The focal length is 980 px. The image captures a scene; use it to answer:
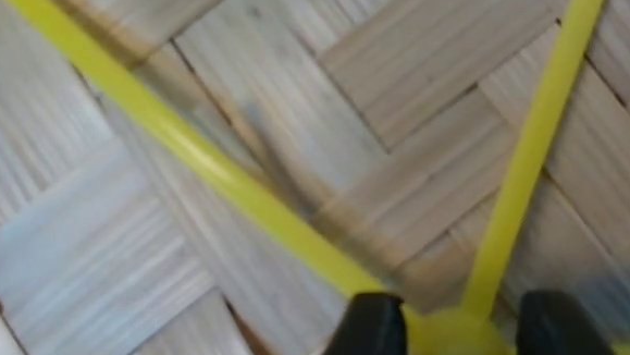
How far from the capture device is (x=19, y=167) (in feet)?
0.438

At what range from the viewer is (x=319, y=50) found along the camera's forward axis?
0.126 m

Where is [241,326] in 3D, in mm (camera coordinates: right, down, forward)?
(-9, 19, 128)

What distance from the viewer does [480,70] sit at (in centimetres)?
12.4

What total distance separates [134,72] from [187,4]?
0.037ft

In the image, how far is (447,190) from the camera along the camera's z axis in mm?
123

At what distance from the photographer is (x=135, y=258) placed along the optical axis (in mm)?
131

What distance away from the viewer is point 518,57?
124 millimetres

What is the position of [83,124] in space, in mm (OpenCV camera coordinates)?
(-30, -7, 132)

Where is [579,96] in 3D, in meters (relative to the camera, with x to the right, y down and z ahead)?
(0.034, -0.010, 0.124)

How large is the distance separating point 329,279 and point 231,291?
0.013 m

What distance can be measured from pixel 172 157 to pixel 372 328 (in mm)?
40

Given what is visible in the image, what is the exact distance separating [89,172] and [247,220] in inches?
0.86

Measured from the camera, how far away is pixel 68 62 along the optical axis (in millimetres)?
132

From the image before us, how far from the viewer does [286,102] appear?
0.127m

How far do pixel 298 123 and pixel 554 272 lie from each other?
3.8 cm

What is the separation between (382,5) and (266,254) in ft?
0.114

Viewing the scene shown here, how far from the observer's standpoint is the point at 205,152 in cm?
12.9
